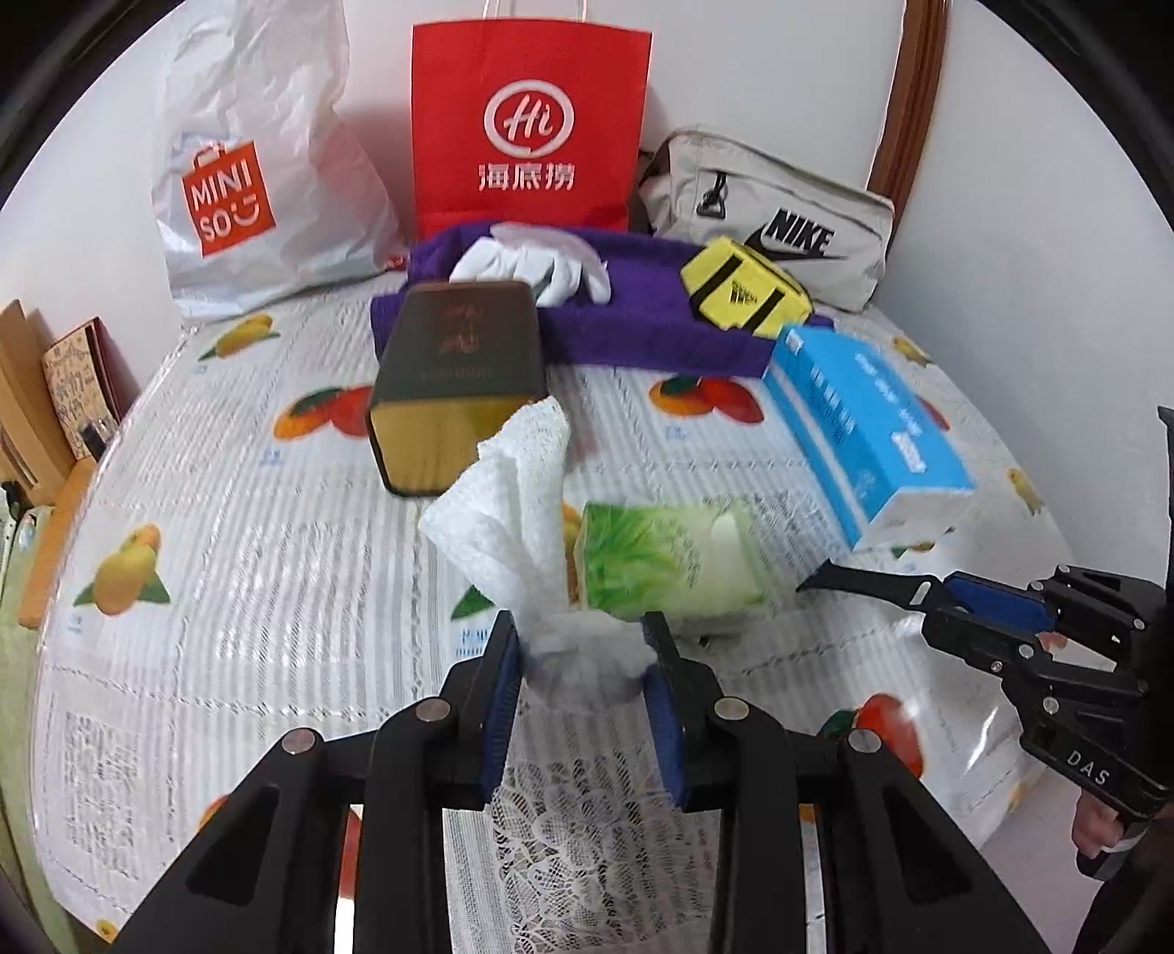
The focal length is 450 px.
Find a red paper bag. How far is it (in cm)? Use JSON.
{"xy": [532, 124], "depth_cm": 30.9}
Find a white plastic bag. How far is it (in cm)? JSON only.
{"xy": [271, 203], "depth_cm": 23.8}
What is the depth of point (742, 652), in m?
0.180
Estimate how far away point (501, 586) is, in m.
0.107
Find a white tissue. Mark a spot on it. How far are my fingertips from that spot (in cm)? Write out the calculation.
Where the fingertips would meet: at (578, 627), depth ~ 13.1 cm
White tissue: at (499, 521), depth ~ 10.8 cm
Forward = object depth - fingertip depth = 10.8 - 13.1 = -2.3 cm
Right of the fingertips ~ -1.9 cm
Down from the fingertips ~ -3.2 cm
Total distance = sqrt(forward**2 + right**2 + down**2) = sqrt((-2.3)**2 + (-1.9)**2 + (-3.2)**2) = 4.4 cm
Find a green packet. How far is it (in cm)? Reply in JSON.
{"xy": [679, 561], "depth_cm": 17.1}
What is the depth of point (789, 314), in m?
0.302
